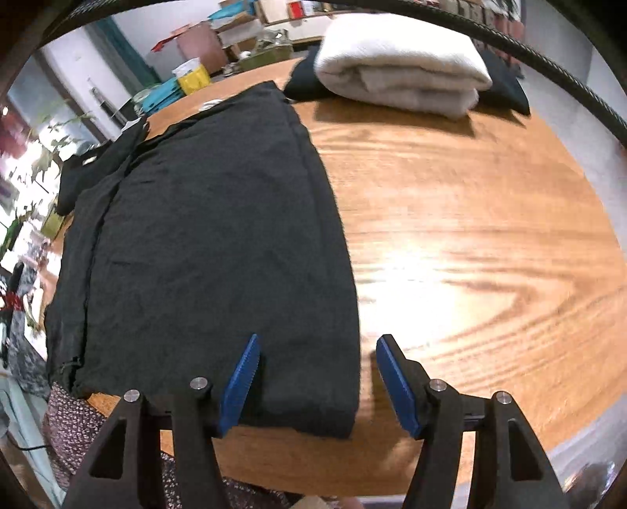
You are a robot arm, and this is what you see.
- the spot at pixel (x=323, y=426) distance from lens: 129 millimeters
- deeper of the spot at pixel (x=378, y=452) and the spot at pixel (x=324, y=284): the spot at pixel (x=324, y=284)
- the spot at pixel (x=414, y=418) distance from lens: 65 millimeters
- the spot at pixel (x=186, y=137) depth value: 310 millimeters
- camera-to-spot at pixel (x=246, y=461) distance: 130 millimeters
- measured depth of the spot at pixel (x=324, y=424): 129 millimeters
